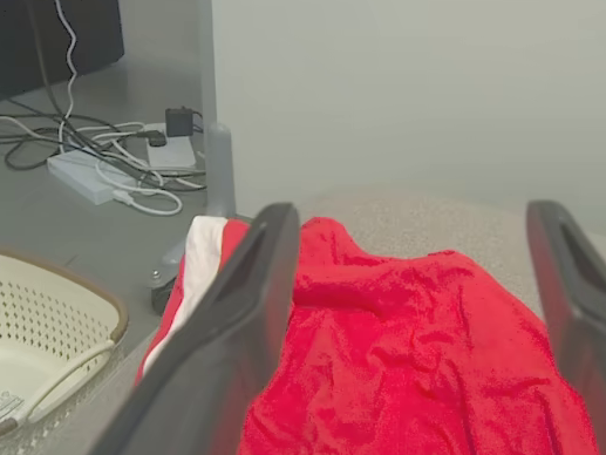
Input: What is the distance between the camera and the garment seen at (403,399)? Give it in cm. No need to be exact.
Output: 31 cm
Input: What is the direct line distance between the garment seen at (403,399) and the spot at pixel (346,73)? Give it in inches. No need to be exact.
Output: 23 in
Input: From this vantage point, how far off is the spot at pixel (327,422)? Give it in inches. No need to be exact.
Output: 11 in
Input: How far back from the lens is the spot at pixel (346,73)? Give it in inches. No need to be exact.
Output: 32 in
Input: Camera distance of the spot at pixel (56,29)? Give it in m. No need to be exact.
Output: 1.77 m
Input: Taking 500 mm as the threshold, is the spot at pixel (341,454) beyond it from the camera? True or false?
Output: False
